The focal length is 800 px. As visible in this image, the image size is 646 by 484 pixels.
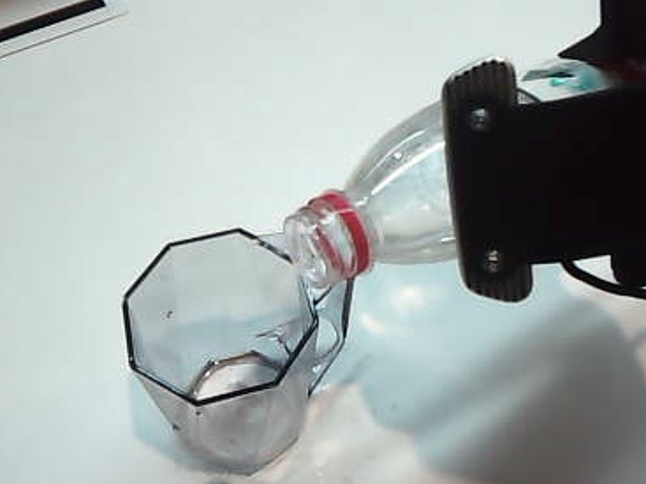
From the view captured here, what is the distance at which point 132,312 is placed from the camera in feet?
1.09

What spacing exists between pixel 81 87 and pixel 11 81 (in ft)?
0.16

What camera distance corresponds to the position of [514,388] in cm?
41.9

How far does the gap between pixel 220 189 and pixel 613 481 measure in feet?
0.88

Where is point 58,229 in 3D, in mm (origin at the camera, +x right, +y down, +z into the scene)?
(-158, -7, 477)

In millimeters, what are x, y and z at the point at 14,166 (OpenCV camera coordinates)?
(-195, -48, 504)

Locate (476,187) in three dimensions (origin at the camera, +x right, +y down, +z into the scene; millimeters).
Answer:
(48, -17, 249)

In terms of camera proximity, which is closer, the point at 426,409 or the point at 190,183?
the point at 426,409

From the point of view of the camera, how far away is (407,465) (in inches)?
15.64

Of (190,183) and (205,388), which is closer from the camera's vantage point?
(205,388)

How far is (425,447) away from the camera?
0.40m

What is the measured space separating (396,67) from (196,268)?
0.26 metres

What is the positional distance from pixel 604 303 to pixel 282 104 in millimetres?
238

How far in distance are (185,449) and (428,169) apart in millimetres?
210

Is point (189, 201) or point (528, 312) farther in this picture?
point (189, 201)

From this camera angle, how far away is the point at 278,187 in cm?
49.2

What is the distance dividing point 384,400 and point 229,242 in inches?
5.01

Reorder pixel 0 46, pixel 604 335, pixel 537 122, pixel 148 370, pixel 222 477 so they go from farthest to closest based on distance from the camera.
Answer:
pixel 0 46
pixel 604 335
pixel 222 477
pixel 148 370
pixel 537 122

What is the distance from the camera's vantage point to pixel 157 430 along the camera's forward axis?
40.8 cm

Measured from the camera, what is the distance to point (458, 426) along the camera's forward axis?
0.41m

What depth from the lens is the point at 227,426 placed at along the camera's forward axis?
336 mm

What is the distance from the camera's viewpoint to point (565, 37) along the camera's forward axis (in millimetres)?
565

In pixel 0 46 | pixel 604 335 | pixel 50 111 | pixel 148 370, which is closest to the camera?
pixel 148 370
